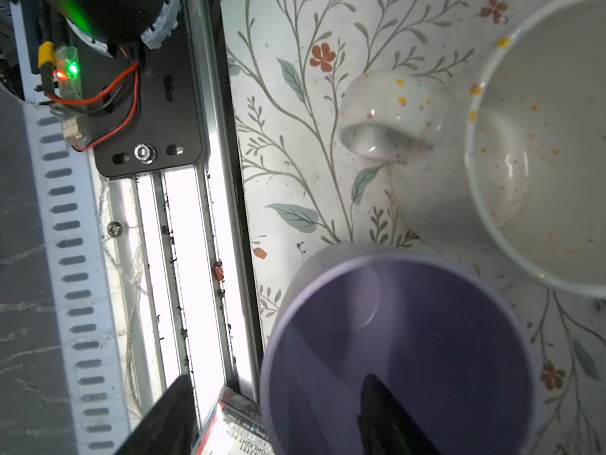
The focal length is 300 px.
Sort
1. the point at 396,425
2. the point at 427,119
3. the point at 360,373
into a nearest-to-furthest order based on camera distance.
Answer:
the point at 396,425
the point at 427,119
the point at 360,373

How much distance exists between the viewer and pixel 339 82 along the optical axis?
18.5 cm

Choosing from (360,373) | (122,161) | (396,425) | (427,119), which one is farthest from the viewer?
(122,161)

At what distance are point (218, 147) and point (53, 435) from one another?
216 mm

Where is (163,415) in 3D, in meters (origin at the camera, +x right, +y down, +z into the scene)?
(-0.036, 0.044, 0.073)

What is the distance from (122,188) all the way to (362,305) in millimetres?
169

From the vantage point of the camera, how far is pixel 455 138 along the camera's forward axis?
100mm

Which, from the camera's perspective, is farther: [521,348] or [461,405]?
[461,405]

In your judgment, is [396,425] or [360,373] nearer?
[396,425]

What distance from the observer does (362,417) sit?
0.10 m

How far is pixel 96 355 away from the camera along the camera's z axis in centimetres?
18.8

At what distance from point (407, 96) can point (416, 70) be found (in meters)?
0.10

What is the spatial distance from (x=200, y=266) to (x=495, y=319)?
15.7 centimetres

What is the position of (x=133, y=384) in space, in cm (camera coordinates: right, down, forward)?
(-11.4, 9.8, 19.0)

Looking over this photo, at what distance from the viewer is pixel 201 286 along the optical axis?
19.0cm

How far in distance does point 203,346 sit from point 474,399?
0.500 feet

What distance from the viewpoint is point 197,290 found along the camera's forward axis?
0.19 meters

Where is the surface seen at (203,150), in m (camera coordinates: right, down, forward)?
(-0.063, -0.045, 0.180)

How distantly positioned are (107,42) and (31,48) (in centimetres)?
7.1

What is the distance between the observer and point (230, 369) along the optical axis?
0.20 metres

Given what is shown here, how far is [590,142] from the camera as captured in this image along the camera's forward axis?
0.471 ft

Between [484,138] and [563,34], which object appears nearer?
[563,34]

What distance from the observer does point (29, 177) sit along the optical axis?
0.589 feet
